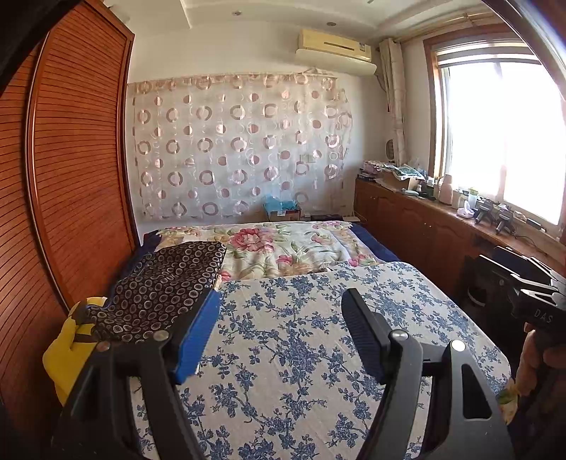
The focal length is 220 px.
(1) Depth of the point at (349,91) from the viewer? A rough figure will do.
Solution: approximately 184 cm
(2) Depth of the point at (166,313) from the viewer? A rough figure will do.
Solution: approximately 27 cm
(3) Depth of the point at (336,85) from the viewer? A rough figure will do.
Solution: approximately 178 cm
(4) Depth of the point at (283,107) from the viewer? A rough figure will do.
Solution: approximately 181 cm
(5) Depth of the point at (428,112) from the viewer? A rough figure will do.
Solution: approximately 142 cm
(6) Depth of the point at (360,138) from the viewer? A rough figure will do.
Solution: approximately 207 cm
